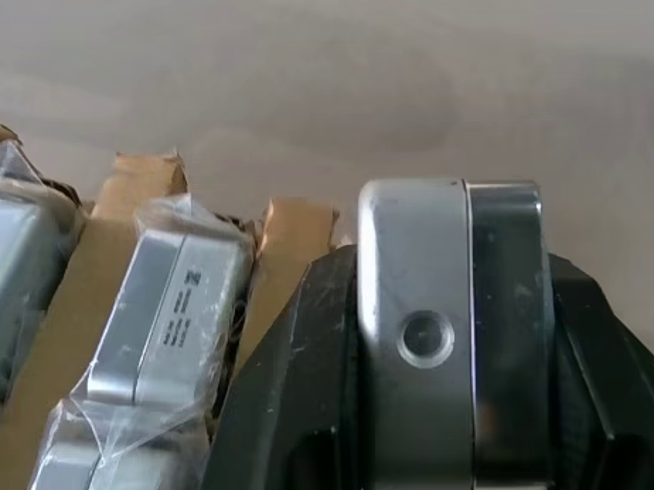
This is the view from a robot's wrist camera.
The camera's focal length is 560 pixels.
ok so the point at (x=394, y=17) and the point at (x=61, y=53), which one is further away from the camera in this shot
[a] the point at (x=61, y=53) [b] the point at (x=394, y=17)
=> [b] the point at (x=394, y=17)
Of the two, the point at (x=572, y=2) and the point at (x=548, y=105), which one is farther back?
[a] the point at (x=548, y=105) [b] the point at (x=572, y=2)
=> [b] the point at (x=572, y=2)
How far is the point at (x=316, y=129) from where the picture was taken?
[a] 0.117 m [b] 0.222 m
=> [b] 0.222 m
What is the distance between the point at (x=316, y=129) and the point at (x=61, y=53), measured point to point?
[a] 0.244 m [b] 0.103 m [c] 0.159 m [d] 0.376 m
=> [b] 0.103 m
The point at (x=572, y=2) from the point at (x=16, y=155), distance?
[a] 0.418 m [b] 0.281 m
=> [b] 0.281 m
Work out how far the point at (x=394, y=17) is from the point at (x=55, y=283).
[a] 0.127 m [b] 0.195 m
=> [b] 0.195 m
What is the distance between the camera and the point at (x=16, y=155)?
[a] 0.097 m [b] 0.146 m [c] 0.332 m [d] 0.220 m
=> [b] 0.146 m
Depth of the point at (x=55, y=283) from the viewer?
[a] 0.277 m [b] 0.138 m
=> [b] 0.138 m
